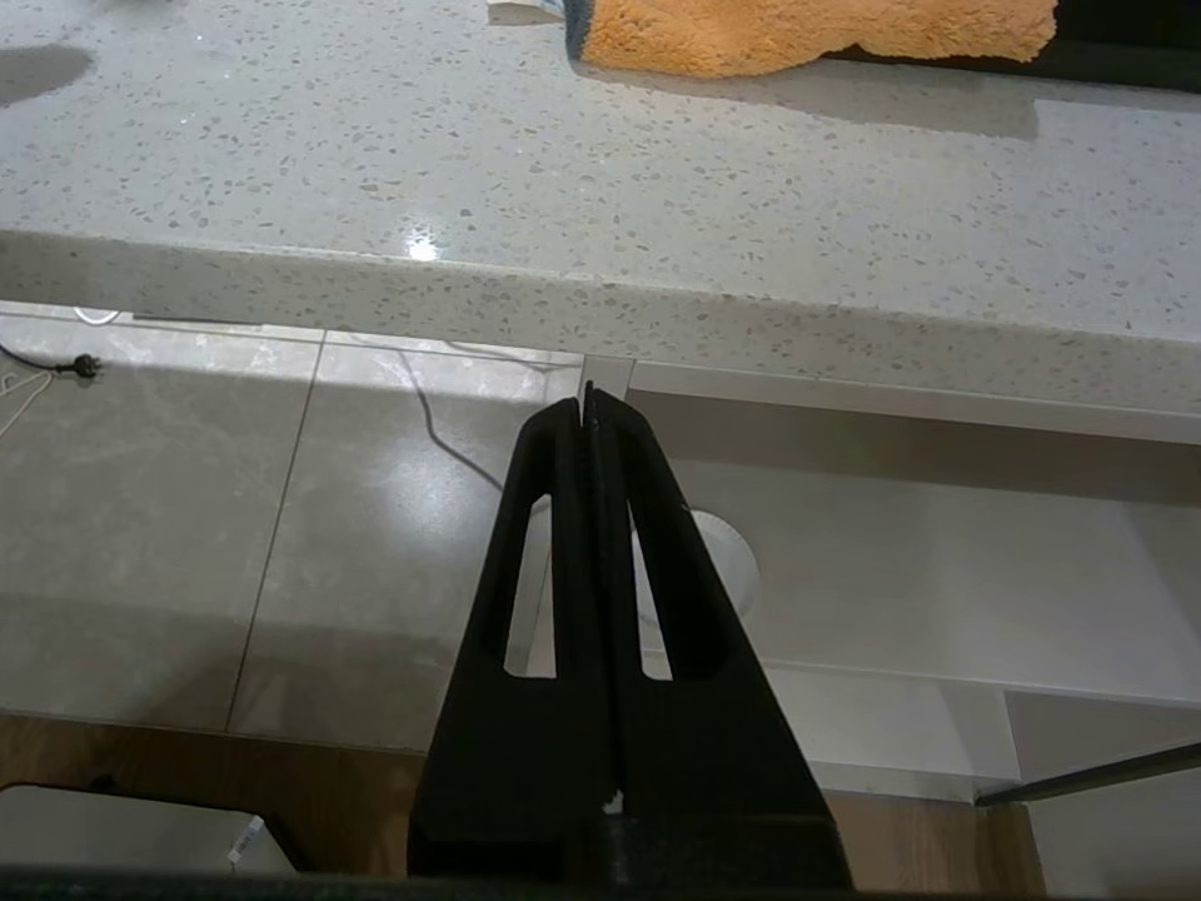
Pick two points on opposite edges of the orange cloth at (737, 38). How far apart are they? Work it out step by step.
Actual size ≈ 17.2 cm
Edge pixels: (569, 38), (1050, 38)
Apparent size = 1050 - 569 = 481 px
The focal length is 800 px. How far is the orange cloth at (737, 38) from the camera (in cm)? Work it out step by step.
Depth = focal length × actual size / apparent size = 800 × 17.2 / 481 = 28.6 cm
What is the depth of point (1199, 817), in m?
0.64
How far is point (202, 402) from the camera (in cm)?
126.3
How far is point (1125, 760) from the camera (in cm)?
70.3
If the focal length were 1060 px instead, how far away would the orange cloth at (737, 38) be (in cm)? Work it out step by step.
Depth = focal length × actual size / apparent size = 1060 × 17.2 / 481 = 37.9 cm
